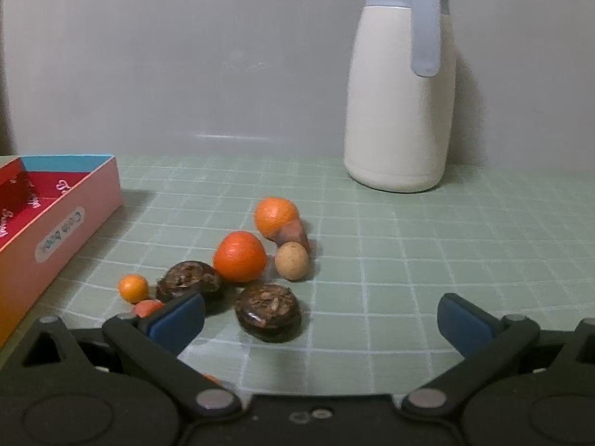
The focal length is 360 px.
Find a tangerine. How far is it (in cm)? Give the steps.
Location: (241, 256)
Edge pixels: (224, 278), (256, 238)
Size in the image = √((256 - 224)² + (278 - 238)²) = 51 px
Actual size ≈ 3.6 cm
Depth = focal length × actual size / size in the image = 360 × 3.6 / 51 = 25.4 cm
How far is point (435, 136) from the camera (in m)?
0.382
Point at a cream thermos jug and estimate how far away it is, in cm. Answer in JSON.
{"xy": [410, 136], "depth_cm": 37.3}
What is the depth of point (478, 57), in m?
0.446
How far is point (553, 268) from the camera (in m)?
0.284
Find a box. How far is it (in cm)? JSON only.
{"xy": [42, 228], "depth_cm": 21.5}
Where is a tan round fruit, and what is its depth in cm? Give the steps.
Location: (292, 260)
Edge pixels: (279, 248), (305, 274)
Size in the image = √((305 - 279)² + (274 - 248)²) = 37 px
Actual size ≈ 2.7 cm
Depth = focal length × actual size / size in the image = 360 × 2.7 / 37 = 26.3 cm
